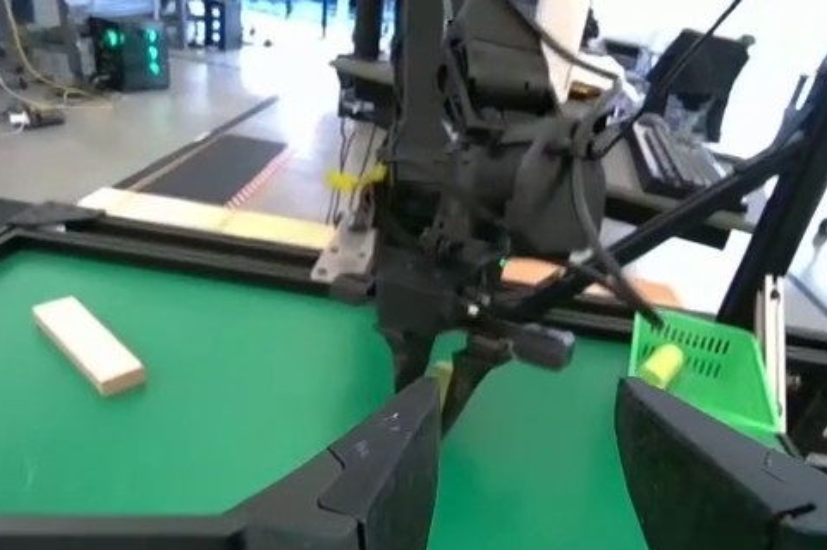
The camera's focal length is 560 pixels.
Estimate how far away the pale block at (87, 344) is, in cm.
40.5
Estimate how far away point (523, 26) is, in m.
0.375
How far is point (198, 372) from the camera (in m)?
0.434
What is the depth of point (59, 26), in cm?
384.3
